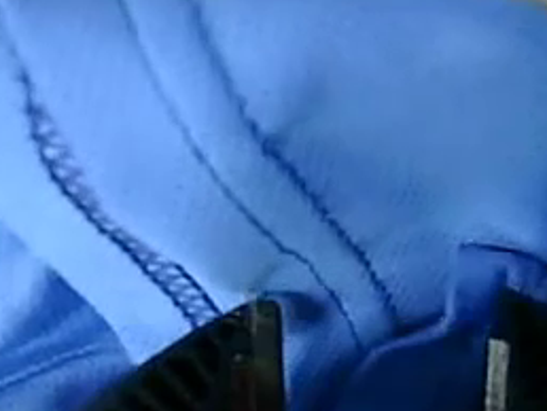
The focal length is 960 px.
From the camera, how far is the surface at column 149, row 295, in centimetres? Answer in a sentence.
Looking through the camera, the surface at column 149, row 295 is about 13.4 centimetres away.
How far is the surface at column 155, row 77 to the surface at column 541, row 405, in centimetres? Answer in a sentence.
As the crow flies, the surface at column 155, row 77 to the surface at column 541, row 405 is 5.9 centimetres.
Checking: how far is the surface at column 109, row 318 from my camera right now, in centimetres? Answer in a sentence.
The surface at column 109, row 318 lies at roughly 13.7 centimetres from the camera.
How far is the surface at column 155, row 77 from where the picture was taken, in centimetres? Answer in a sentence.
From where the picture was taken, the surface at column 155, row 77 is about 11.7 centimetres away.
